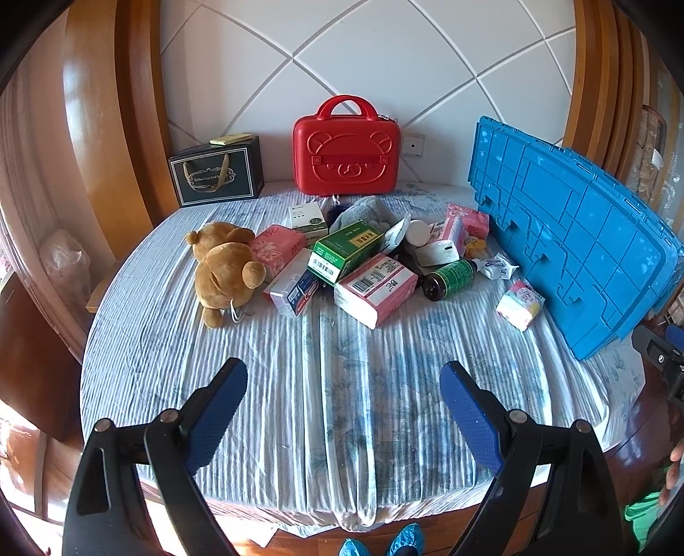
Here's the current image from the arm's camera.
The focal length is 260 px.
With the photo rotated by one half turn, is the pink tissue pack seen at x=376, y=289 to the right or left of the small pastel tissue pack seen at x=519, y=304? right
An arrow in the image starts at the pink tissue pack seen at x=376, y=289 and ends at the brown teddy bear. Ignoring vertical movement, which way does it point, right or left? left
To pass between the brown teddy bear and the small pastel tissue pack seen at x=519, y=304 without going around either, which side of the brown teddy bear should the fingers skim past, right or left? right
